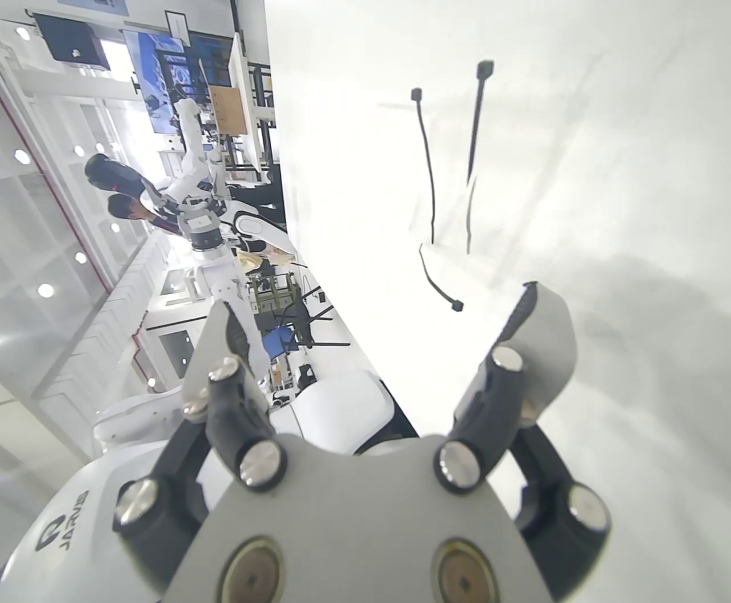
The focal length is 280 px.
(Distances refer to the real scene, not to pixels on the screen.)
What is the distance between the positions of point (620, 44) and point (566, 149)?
0.113 feet

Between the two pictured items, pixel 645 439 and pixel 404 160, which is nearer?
pixel 645 439

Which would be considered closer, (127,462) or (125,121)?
(127,462)

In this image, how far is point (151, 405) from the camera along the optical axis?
22.69 inches

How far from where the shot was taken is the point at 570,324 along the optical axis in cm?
8.4

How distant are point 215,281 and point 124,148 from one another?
18.398 ft

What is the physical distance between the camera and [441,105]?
0.166 m

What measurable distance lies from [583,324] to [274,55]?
0.686 meters

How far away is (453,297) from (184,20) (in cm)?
530.0

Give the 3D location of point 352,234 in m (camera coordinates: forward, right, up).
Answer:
(0.333, -0.021, 0.068)

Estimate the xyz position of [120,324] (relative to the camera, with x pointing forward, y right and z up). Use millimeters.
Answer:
(4090, -4056, -606)

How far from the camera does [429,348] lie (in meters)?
0.227

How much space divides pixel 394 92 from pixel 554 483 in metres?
0.251

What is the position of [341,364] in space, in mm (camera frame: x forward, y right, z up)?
(3073, -335, -910)

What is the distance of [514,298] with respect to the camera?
0.147 metres

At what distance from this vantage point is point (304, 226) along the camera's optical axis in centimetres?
55.4

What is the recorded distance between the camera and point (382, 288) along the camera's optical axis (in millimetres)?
283

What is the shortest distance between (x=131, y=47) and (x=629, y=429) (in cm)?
561.4

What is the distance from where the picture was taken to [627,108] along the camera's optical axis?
93 millimetres

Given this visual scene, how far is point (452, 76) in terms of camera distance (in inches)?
6.12

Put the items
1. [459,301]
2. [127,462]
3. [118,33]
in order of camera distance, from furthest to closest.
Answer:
1. [118,33]
2. [127,462]
3. [459,301]

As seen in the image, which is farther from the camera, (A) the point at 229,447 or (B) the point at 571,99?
(B) the point at 571,99

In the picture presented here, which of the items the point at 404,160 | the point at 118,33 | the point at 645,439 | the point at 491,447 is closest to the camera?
the point at 491,447
